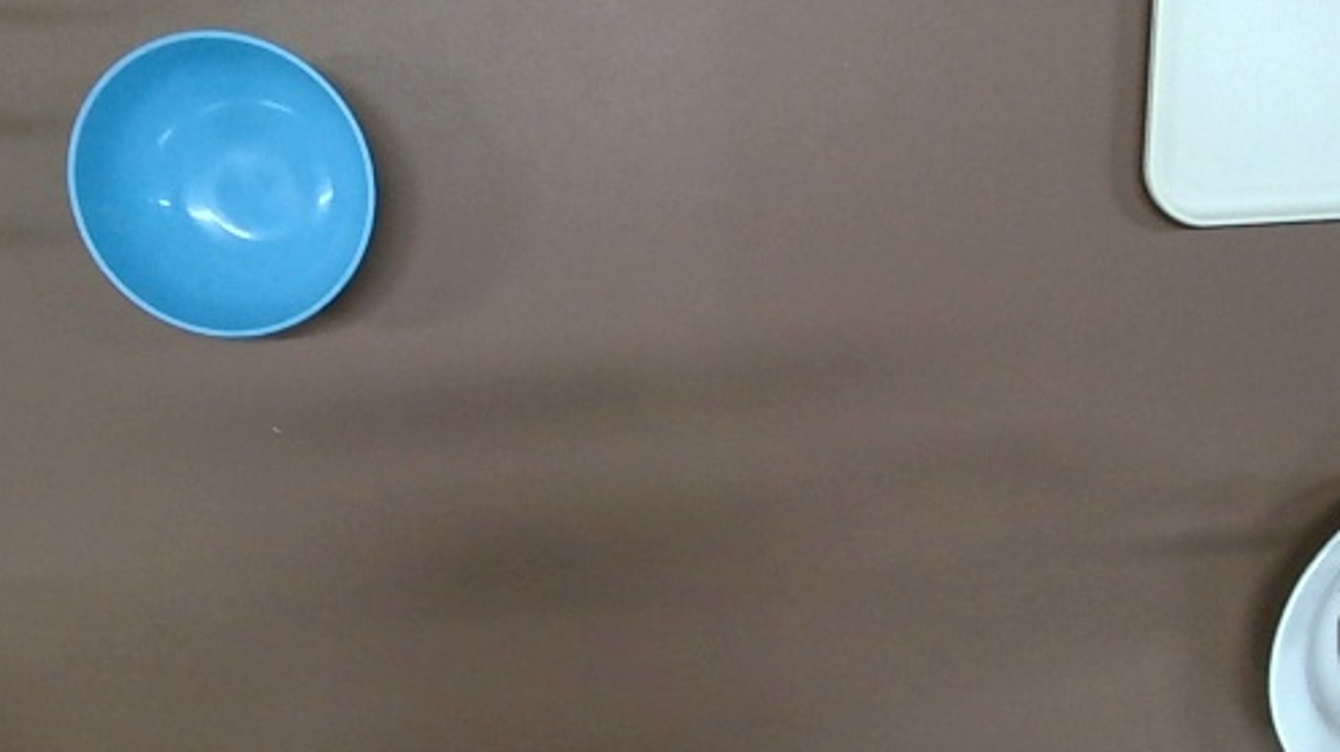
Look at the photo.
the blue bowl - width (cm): 13.5
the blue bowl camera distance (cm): 50.5
